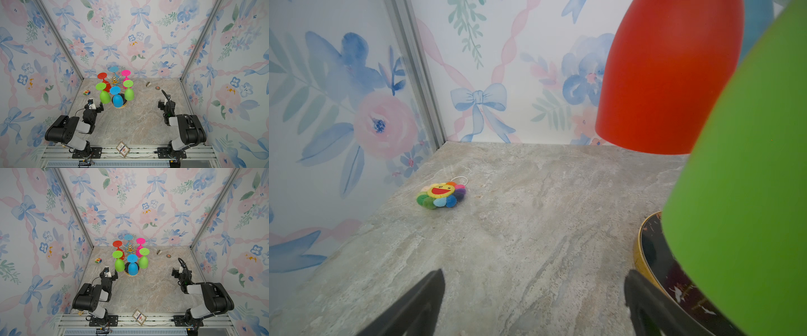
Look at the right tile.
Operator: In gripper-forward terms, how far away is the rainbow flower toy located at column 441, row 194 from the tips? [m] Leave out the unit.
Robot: 0.189
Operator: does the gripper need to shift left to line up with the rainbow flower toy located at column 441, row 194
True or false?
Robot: True.
